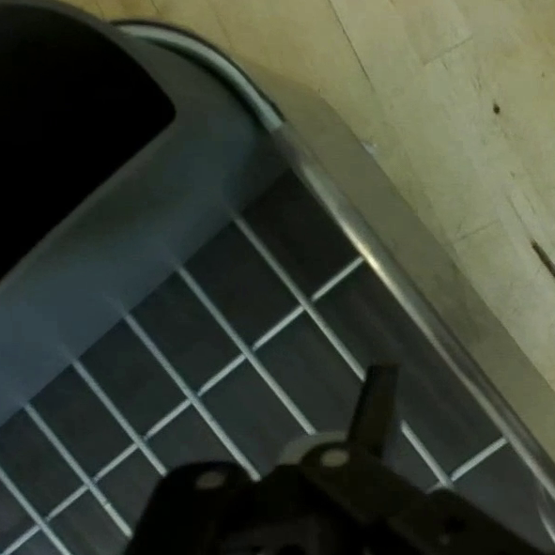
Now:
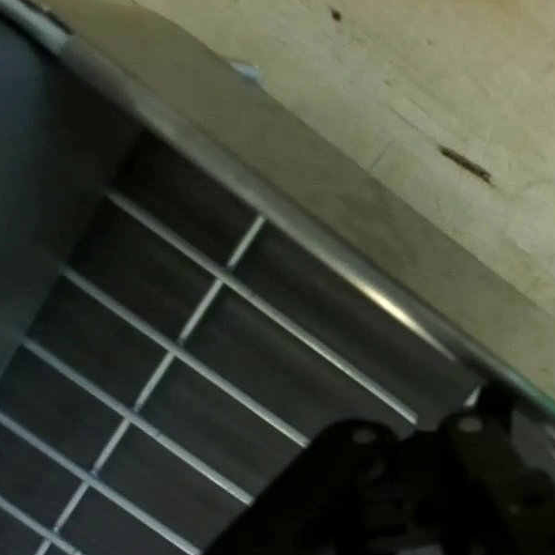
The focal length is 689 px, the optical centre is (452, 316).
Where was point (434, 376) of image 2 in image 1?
[461, 419]
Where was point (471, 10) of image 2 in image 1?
out of view
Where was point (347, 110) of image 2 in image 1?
[473, 182]
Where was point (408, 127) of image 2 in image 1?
[514, 215]
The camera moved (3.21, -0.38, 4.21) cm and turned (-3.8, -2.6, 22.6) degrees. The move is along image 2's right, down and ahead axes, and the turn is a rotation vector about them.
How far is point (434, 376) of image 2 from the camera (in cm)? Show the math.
Same point in image 1: (461, 419)
Lens distortion: small
Without the rotation = (461, 419) rotated by (3.8, 2.6, -22.6) degrees = (521, 357)
Shift in x = 521 − 434 = 87 px
Pixels from centre = 521 − 452 = 69 px
Depth = (focal length × move right − pixels from centre × move ahead) ÷ shift = (689 × 3.21 − 69 × 4.21) ÷ 87 = (2211.69 − 290.49) ÷ 87 = 1921.2 ÷ 87 = 22.1 cm
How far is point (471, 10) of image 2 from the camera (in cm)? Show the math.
Same point in image 1: out of view, so can't triangulate
Depth ≈ 23.0 cm
